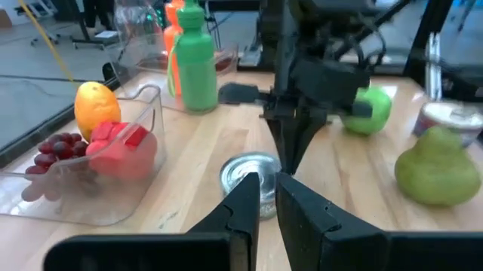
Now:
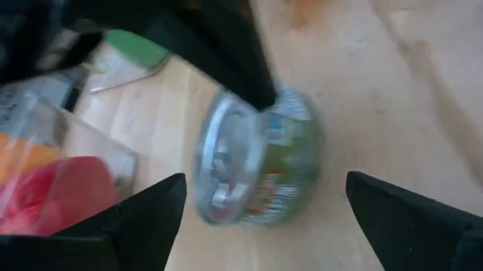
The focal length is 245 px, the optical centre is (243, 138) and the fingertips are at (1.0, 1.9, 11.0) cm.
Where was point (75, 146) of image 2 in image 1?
[154, 127]
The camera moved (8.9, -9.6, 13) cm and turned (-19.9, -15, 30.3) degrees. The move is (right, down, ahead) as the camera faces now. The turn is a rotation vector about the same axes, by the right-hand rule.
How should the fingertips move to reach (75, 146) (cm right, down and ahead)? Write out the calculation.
Match in image 1: (154, 127)
Lens distortion: small
Without the rotation = (154, 127) rotated by (19.9, 15, -30.3) degrees = (201, 75)
Parallax in x = 201 − 75 = 126 px
Pixels from centre = 201 − 243 = -42 px
Depth = (focal length × move right − pixels from centre × move ahead) ÷ parallax = (245 × 8.9 − (-42) × 13) ÷ 126 = (2180.5 − (-546)) ÷ 126 = 2726.5 ÷ 126 = 21.6 cm
Right of the camera = (x − centre x) × depth ÷ focal length = (75 − 243) × 21.6 ÷ 245 = -14.8 cm
Down from the camera = (y − centre y) × depth ÷ focal length = (146 − 138) × 21.6 ÷ 245 = 0.7 cm
Offset = (right, down, depth) − fingertips = (-14.8, 0.7, 21.6) − (1.0, 1.9, 11.0) = (-15.8, -1.2, 10.6) cm
Between the fingers? no
